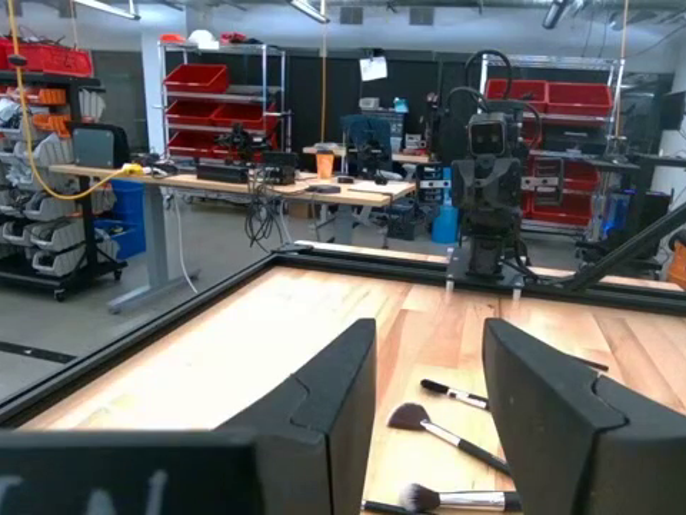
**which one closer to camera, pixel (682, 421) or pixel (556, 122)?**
Pixel (682, 421).

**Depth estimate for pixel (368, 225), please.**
2.98 m.

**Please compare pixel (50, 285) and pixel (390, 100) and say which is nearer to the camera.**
Pixel (50, 285).

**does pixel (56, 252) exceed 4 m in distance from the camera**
No.

